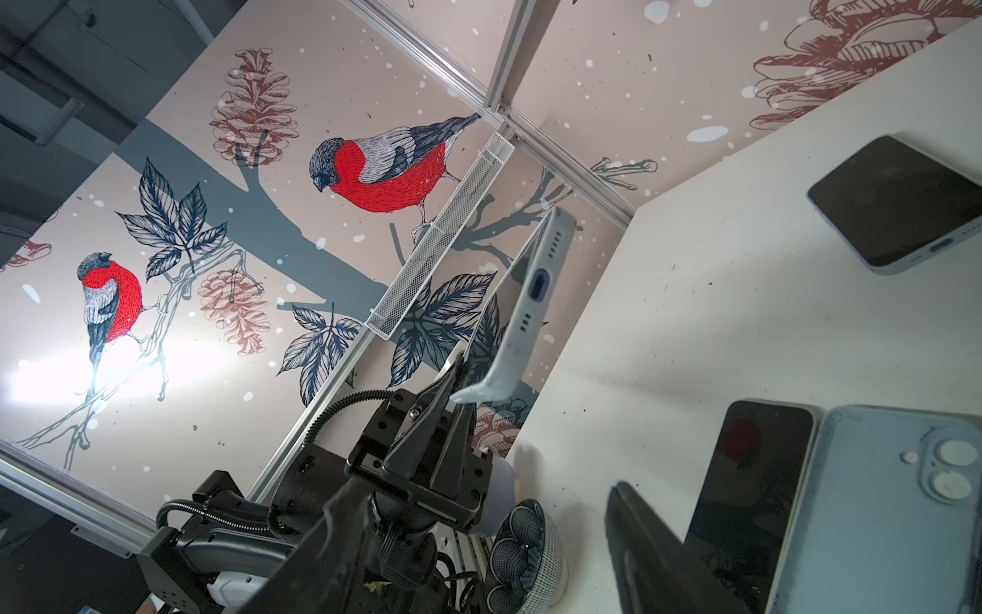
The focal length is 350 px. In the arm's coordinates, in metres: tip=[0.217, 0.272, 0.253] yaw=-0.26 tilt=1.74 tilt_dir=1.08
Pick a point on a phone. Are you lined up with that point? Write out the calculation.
Phone: pixel (891, 222)
Going straight down, the gripper lands: below the image
Error right in the image ≈ 0.261 m
Error up in the image ≈ 0.199 m
Image right, in the arm's axes = (cos(yaw), sin(yaw)) = (cos(-0.26), sin(-0.26)) = (0.966, -0.257)
Image up, in the arm's axes = (-sin(yaw), cos(yaw)) = (0.257, 0.966)
Move = error right × image right + error up × image up = 0.261 × (0.966, -0.257) + 0.199 × (0.257, 0.966) = (0.303, 0.125) m
Goal = tip + move = (0.217, 0.272) + (0.303, 0.125) = (0.520, 0.397) m
Length of the move = √(0.303² + 0.125²) = 0.328 m
Lined up (within 0.02 m)? 0.328 ≥ 0.02, so no
